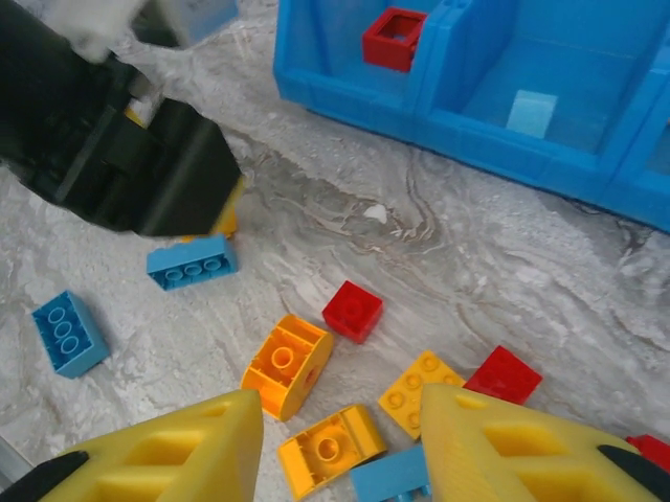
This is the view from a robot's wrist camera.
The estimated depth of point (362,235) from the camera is 344 mm.
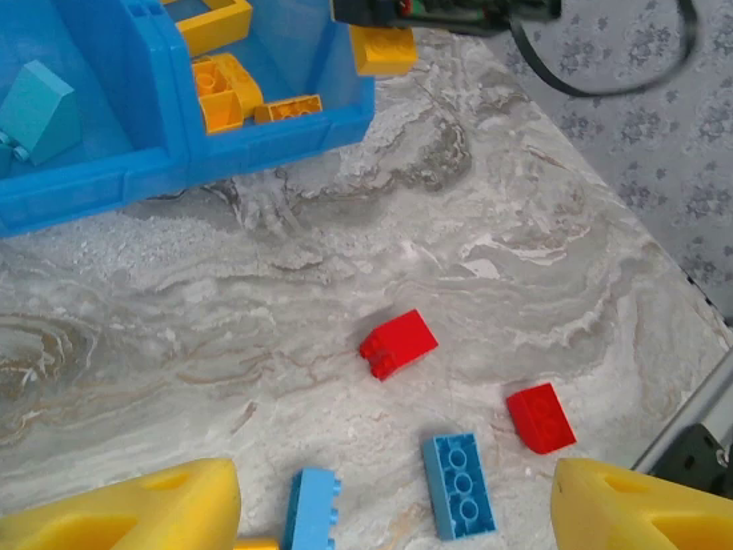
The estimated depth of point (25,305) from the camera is 319 mm.
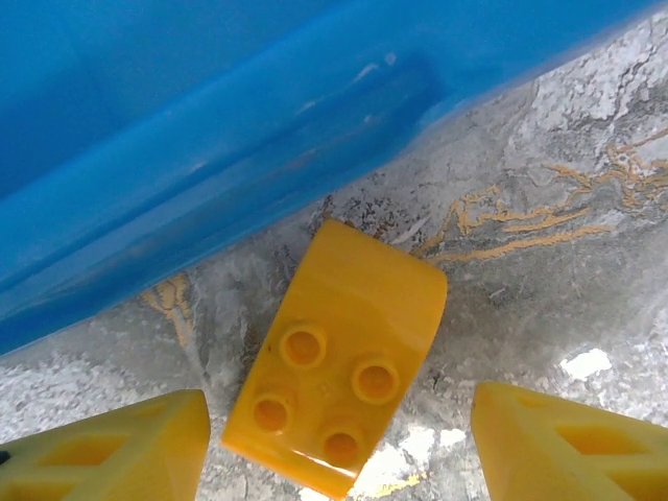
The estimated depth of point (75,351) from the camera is 110 mm.
